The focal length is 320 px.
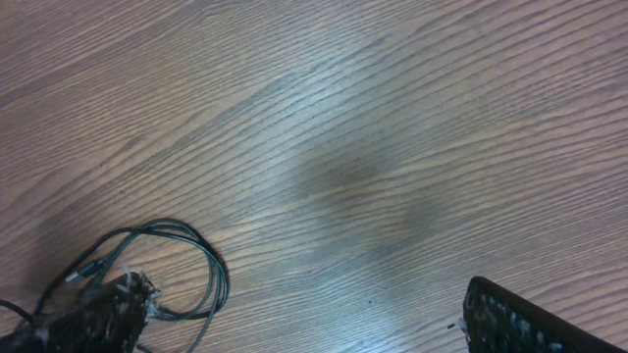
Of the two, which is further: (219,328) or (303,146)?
(219,328)

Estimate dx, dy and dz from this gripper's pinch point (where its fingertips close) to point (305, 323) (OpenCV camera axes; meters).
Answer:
(-0.006, 0.122, 0.240)

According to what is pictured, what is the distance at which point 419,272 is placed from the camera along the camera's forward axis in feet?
1.05

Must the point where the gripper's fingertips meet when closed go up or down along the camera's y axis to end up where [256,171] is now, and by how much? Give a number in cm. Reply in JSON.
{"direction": "up", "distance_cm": 3.9}

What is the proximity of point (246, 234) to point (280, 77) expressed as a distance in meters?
0.16

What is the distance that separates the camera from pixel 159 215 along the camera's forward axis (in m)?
0.34

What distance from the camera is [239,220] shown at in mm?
329

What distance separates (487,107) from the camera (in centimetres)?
30.1

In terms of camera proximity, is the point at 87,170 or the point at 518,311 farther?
the point at 87,170

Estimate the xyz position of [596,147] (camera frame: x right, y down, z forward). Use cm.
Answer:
(26.9, -2.6, 29.8)

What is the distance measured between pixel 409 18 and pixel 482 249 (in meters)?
0.24

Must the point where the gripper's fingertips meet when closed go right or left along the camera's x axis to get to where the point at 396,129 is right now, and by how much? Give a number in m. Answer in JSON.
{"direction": "right", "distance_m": 0.083}

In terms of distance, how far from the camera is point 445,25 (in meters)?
0.30

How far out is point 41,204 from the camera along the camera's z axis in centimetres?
34.3

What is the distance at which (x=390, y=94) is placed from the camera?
0.31m

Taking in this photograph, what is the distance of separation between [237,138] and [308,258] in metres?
0.14

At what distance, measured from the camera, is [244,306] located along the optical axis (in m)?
0.34

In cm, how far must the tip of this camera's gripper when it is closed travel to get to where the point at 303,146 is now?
23.1

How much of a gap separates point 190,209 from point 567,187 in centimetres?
37.4

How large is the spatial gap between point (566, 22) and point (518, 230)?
19.9 cm

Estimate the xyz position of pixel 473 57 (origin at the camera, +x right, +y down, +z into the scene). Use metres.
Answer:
(0.153, -0.111, 0.298)

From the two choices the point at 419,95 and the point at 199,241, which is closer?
the point at 419,95

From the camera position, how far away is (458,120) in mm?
304

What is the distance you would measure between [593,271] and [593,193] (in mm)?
77

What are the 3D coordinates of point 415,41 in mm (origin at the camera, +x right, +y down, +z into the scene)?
(99, -126, 300)
